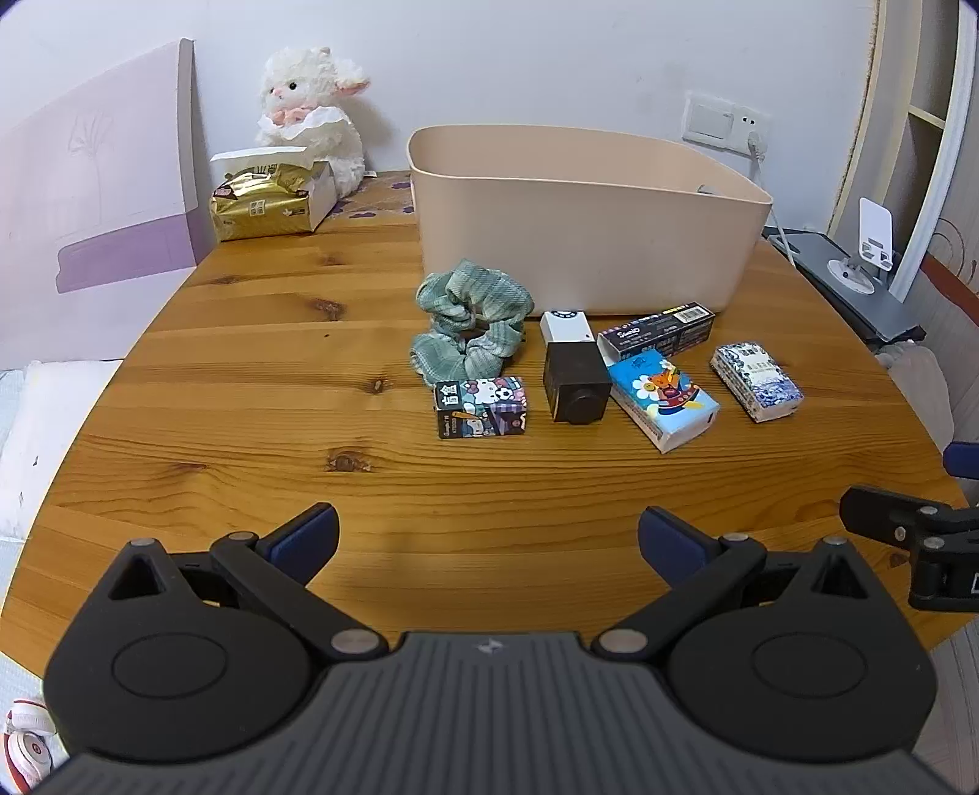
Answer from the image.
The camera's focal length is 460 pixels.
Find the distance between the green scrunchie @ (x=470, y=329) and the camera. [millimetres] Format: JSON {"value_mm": 303}
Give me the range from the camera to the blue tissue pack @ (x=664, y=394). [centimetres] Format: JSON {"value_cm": 27.2}
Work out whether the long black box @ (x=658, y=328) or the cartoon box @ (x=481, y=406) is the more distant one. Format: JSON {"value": "long black box"}
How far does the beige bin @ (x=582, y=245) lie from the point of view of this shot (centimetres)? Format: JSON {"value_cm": 30.0}
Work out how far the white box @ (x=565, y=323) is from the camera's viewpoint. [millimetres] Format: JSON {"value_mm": 332}
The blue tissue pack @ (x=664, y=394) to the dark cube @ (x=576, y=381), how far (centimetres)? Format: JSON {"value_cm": 6.0}
